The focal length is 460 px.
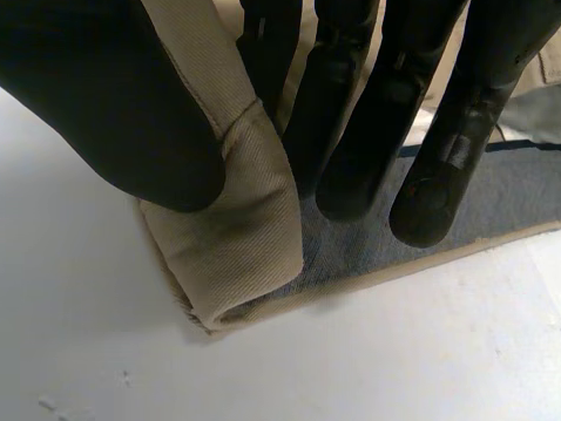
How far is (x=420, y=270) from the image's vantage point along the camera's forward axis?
168mm

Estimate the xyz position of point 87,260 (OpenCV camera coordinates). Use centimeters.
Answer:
(-5.0, 1.3, 11.9)

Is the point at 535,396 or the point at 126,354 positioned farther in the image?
the point at 535,396

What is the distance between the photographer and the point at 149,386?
114 mm

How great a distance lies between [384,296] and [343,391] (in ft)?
0.120

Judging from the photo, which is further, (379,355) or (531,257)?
(531,257)

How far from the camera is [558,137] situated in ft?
0.851

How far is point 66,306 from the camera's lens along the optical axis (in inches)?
4.46

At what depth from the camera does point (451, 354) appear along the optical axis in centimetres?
16.0

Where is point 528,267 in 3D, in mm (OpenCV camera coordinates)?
(109, 25, 202)

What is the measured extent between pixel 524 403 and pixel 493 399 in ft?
0.053

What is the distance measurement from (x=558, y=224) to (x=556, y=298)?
1.60 inches

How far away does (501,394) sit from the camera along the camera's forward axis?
164 millimetres

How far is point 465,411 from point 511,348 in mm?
37

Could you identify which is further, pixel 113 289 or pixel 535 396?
pixel 535 396

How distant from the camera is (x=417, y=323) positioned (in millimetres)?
158

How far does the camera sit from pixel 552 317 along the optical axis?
19.6cm

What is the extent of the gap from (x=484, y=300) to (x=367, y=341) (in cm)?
6.2

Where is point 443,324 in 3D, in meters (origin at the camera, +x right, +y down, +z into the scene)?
(0.058, 0.041, 0.163)

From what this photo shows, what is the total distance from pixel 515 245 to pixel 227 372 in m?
0.146

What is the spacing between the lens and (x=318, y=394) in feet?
0.431
